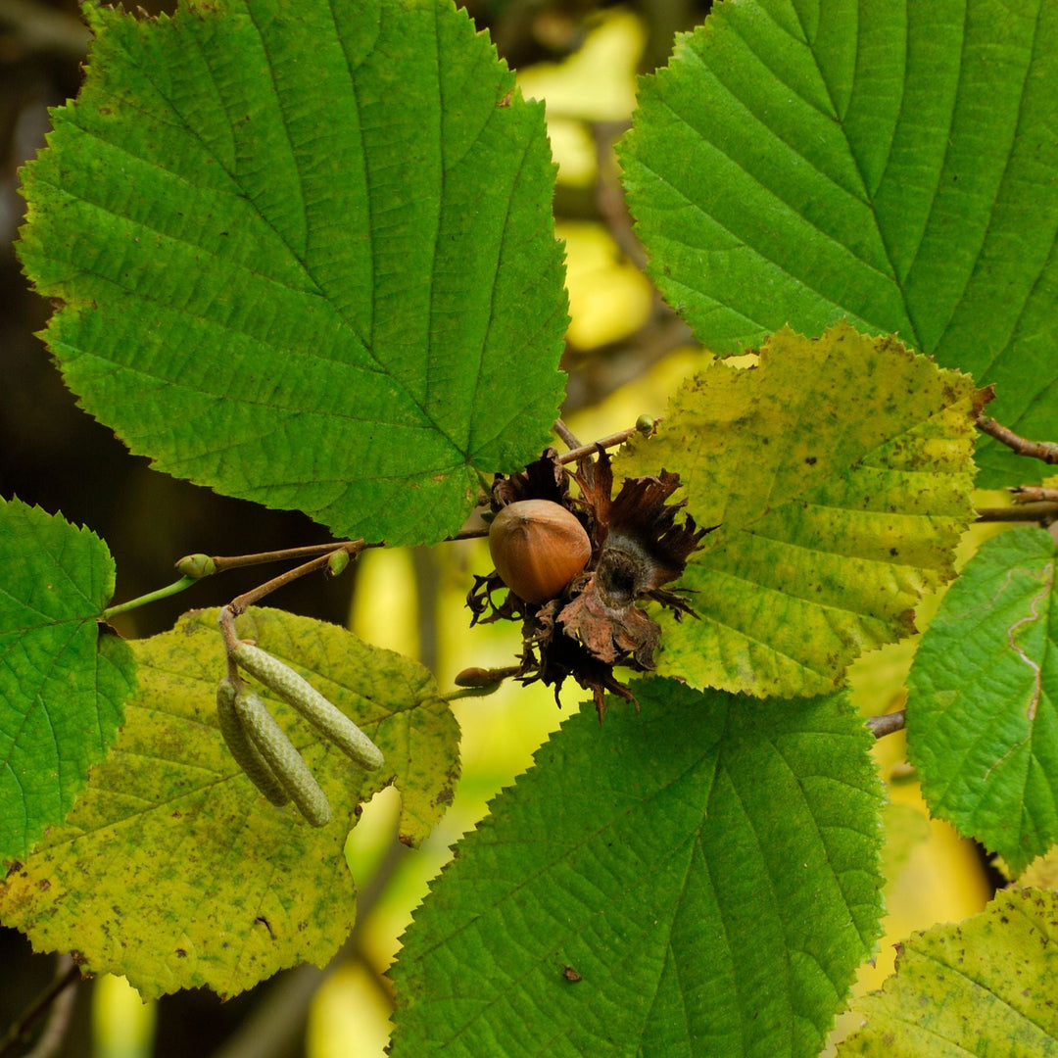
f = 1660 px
Operator: How far from the camera would you say the brown twig seen at (298, 573) is (centimeters)? Leave out the unit.
Robot: 28.3
Operator: Please report the distance between the lens and the pale green catkin seen at (310, 704). Give it in centimeters. Leave out the unit.
Robot: 27.1
Operator: How far is it from the spot at pixel (342, 289) over to the spot at pixel (758, 821) (centimeters)? Leave out the unit.
Robot: 11.8
